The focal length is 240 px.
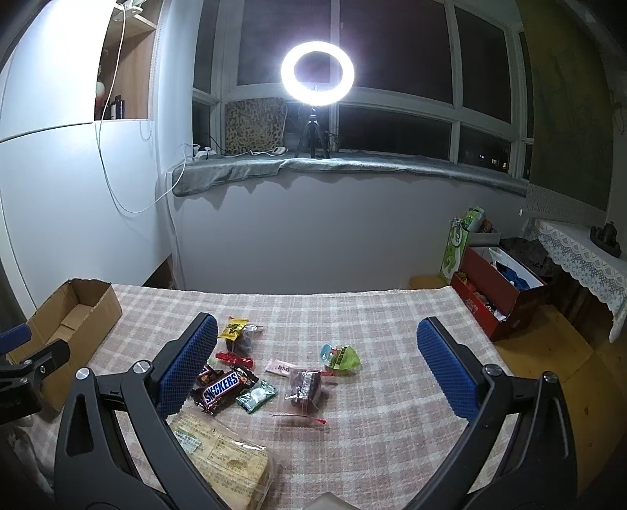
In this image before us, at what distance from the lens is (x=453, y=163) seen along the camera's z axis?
1.437 metres

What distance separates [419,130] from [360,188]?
99.3 cm

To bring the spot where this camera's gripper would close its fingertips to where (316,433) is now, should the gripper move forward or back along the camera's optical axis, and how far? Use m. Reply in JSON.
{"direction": "forward", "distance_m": 0.068}

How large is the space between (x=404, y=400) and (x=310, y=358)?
0.136 meters

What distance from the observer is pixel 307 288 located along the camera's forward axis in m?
0.909

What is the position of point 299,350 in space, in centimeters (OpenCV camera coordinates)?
(-2.2, 14.2, 31.2)

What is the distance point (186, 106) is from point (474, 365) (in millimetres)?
1174

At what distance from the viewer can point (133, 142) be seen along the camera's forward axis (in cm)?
52.9

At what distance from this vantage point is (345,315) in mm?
380

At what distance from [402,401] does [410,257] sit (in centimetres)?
72.4

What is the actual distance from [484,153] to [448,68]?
27.45 inches

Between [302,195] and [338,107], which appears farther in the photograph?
[338,107]

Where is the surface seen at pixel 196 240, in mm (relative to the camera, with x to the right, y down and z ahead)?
(-438, -29, 820)

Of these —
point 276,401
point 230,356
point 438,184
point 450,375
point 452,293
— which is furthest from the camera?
point 438,184

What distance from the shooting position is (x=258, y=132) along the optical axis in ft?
4.180

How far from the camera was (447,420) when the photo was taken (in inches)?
7.56

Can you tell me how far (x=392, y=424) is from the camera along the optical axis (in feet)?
0.663

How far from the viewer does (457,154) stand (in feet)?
4.621

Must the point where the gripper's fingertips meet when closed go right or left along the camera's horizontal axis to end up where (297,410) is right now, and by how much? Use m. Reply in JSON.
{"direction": "left", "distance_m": 0.021}

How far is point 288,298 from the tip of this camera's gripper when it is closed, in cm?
29.6

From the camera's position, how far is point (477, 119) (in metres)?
1.292

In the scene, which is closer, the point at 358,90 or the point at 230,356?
the point at 230,356

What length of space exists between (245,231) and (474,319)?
0.725 metres

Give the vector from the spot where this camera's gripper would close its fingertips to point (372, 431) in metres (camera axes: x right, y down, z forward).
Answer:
(0.059, 0.158, 0.067)

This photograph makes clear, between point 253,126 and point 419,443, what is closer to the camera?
point 419,443

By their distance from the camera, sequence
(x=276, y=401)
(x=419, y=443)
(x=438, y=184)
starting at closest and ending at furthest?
1. (x=419, y=443)
2. (x=276, y=401)
3. (x=438, y=184)

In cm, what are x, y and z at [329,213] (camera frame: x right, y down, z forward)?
(4.7, -11.6, 79.8)
